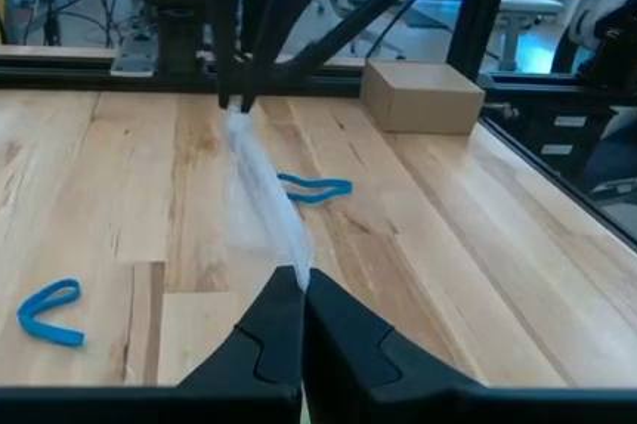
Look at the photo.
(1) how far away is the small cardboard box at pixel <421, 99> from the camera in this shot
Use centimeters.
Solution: 51.8
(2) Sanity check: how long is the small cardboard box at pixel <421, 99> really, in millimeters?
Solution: 137
